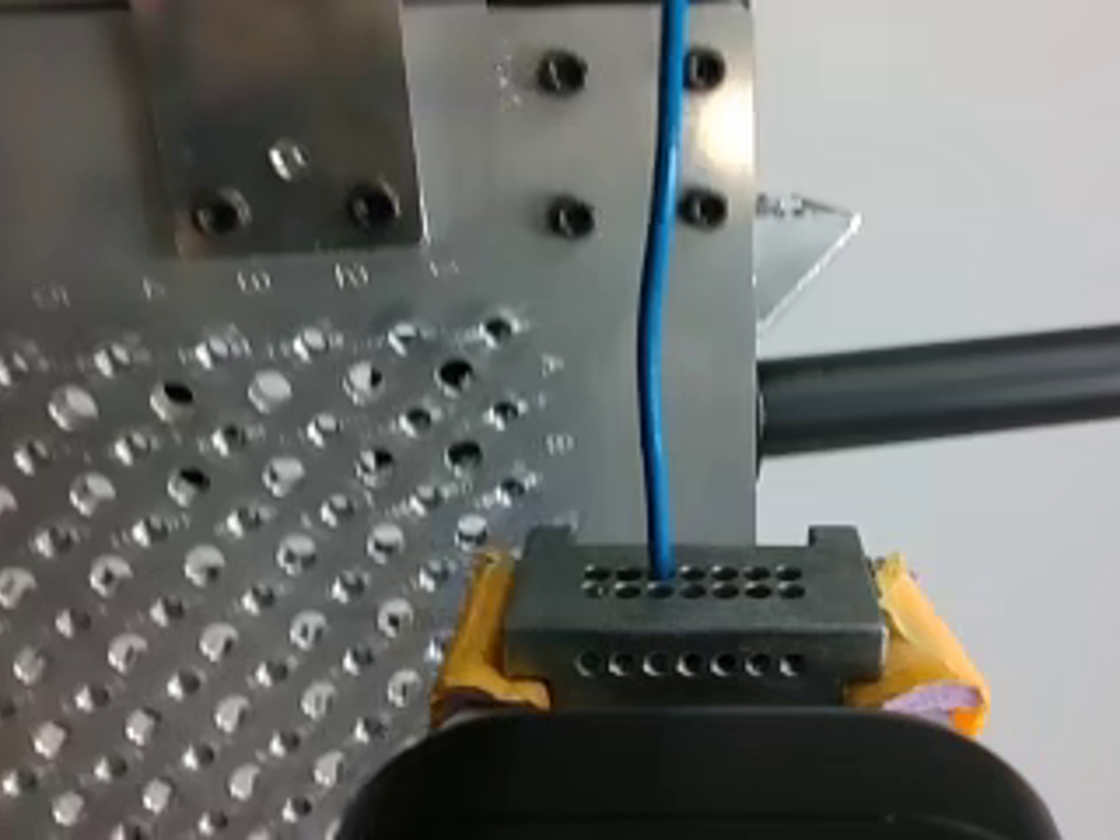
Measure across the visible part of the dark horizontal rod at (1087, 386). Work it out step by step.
True size ≈ 2.8 cm
Opposite edges: (1081, 329), (1091, 419)
Apparent size = √((1091 − 1081)² + (419 − 329)²) = 91 px
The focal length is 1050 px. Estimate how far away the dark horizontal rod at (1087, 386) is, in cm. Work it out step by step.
Distance = focal length × true size ÷ apparent size = 1050 × 2.8 ÷ 91 = 32.3 cm
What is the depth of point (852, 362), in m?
0.302
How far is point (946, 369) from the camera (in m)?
0.306
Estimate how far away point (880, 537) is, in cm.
32.0
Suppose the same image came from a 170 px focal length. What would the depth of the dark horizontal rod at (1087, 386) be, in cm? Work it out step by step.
Distance = focal length × true size ÷ apparent size = 170 × 2.8 ÷ 91 = 5.2 cm
